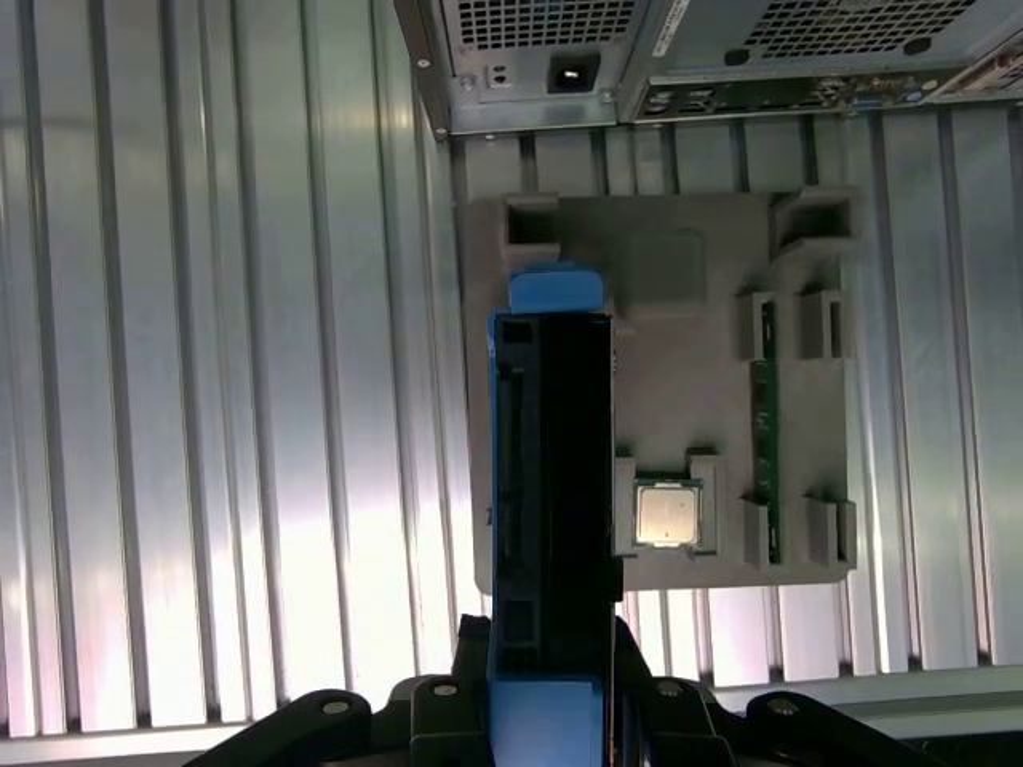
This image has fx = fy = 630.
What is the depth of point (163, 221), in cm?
35.3
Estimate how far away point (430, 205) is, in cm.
35.4
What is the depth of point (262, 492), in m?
0.354
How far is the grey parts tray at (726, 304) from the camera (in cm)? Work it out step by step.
Real span ≈ 21.5 cm
Opposite edges: (656, 197), (665, 587)
Span in pixels = sqrt((665 - 656)^2 + (587 - 197)^2) = 390 px
Distance = focal length * real span / span in pixels = 630 * 21.5 / 390 = 34.7 cm
